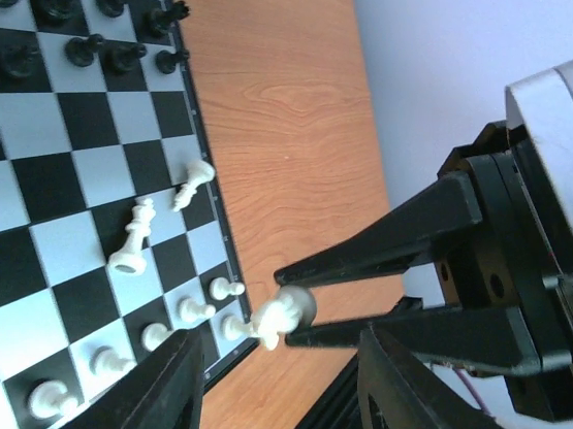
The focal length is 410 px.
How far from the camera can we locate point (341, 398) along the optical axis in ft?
1.463

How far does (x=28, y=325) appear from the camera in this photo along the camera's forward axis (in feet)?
0.613

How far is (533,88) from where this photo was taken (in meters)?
0.083

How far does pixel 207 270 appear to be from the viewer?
28.7 cm

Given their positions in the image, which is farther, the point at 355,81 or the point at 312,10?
the point at 355,81

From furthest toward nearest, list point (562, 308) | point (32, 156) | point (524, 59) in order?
point (524, 59) → point (32, 156) → point (562, 308)

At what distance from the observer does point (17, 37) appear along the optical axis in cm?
19.5

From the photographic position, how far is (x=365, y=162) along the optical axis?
1.934ft

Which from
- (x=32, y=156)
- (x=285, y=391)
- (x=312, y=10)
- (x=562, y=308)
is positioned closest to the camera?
(x=562, y=308)

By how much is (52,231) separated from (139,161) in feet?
0.227

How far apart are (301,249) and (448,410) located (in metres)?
0.367

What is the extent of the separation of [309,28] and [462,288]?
1.354 ft

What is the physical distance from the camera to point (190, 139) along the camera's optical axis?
0.938 feet

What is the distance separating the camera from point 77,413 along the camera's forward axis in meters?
0.202

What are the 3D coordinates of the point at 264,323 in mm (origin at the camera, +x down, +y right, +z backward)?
(37, -7, -137)

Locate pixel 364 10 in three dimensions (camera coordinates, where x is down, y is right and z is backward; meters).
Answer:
(-0.349, 0.134, -0.683)

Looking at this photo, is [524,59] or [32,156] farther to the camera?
[524,59]

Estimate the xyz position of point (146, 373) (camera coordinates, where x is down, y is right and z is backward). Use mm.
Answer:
(27, -24, -68)

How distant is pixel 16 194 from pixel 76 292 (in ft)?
0.188

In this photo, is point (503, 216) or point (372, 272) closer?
point (503, 216)

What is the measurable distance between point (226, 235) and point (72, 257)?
120mm

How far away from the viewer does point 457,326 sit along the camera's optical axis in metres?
0.125

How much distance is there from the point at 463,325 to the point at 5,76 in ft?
0.733
